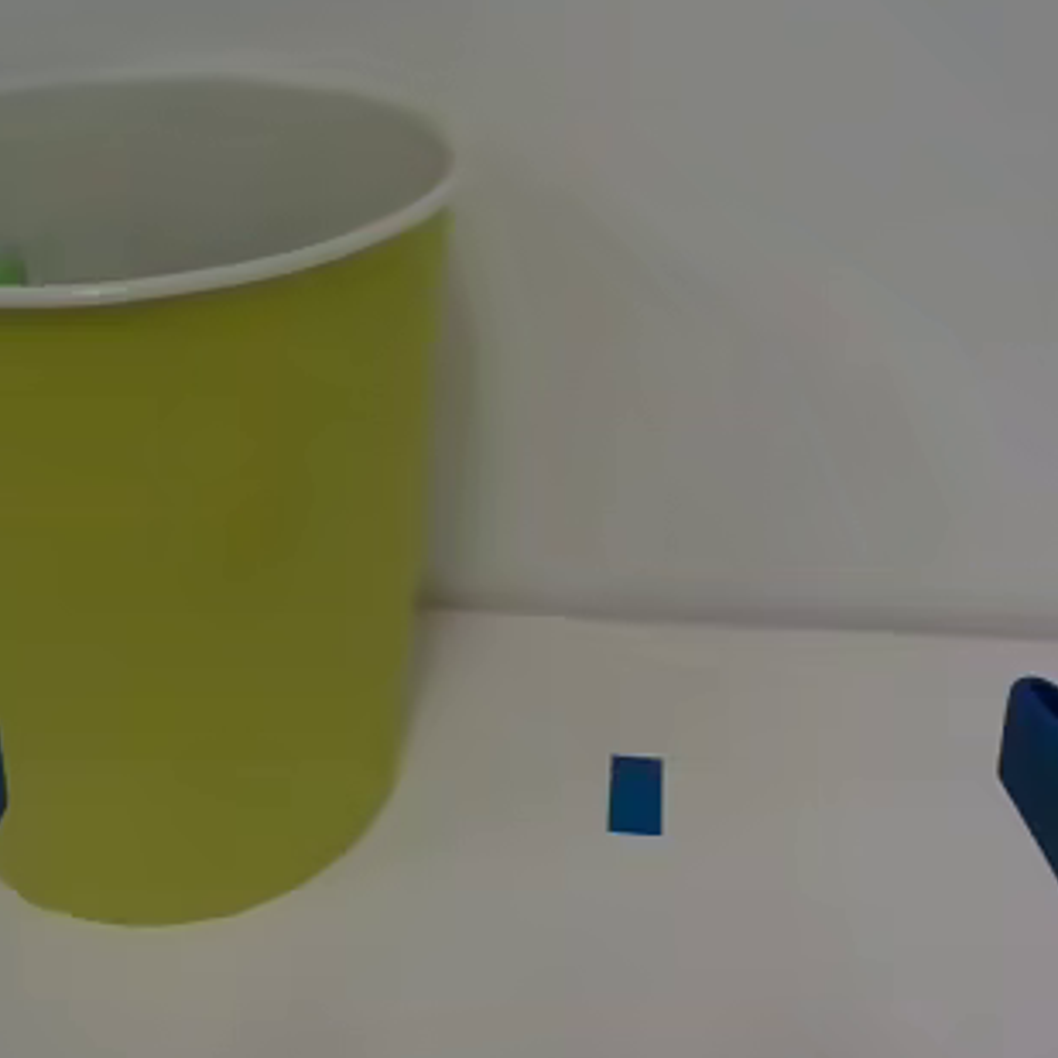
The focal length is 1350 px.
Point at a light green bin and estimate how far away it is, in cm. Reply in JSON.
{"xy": [138, 587], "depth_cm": 35.5}
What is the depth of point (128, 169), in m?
0.485
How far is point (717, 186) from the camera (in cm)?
49.2
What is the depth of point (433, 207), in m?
0.361
